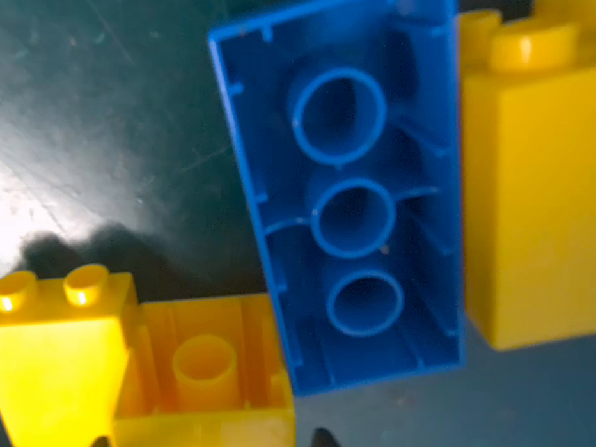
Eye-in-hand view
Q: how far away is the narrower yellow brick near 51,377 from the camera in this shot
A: 80 millimeters
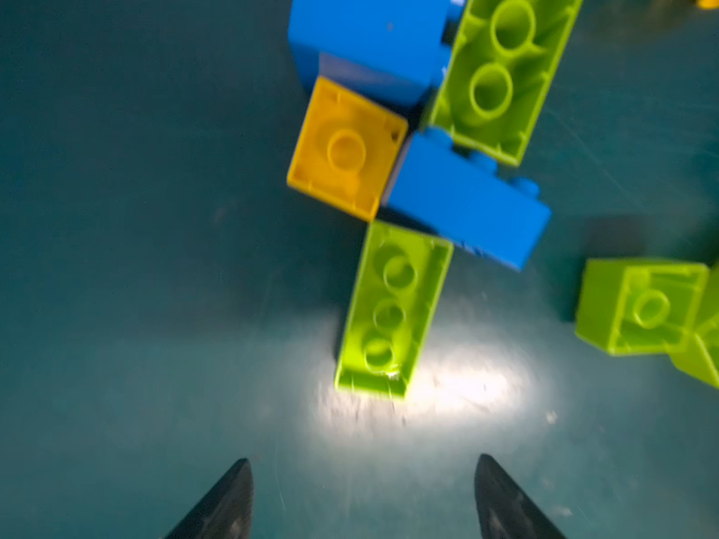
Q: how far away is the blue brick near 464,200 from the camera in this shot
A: 94 millimeters
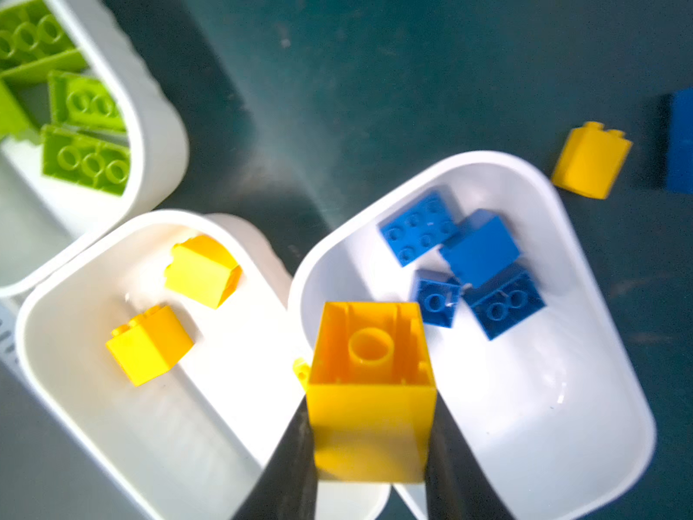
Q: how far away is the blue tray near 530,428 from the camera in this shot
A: 250 millimeters
